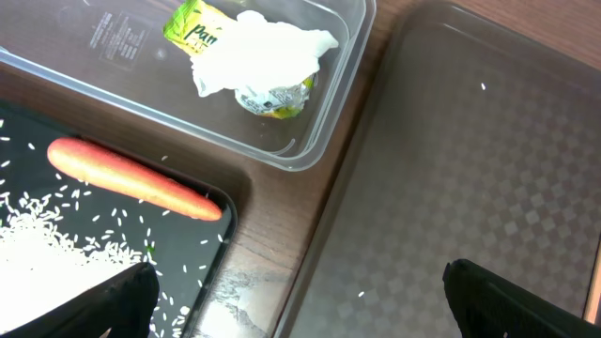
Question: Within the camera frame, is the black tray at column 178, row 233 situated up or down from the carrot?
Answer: down

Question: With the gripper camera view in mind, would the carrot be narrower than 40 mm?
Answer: yes

